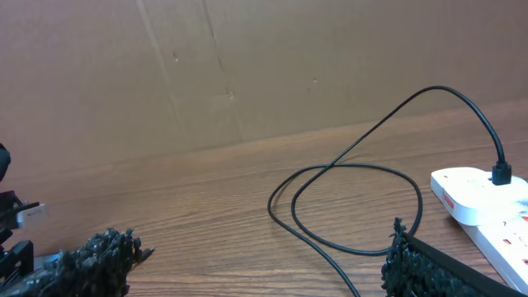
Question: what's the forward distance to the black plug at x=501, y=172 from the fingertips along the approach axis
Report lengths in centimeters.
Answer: 15.2

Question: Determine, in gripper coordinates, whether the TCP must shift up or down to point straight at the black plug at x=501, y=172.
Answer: down

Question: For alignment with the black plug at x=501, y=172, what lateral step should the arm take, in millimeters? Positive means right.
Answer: +229

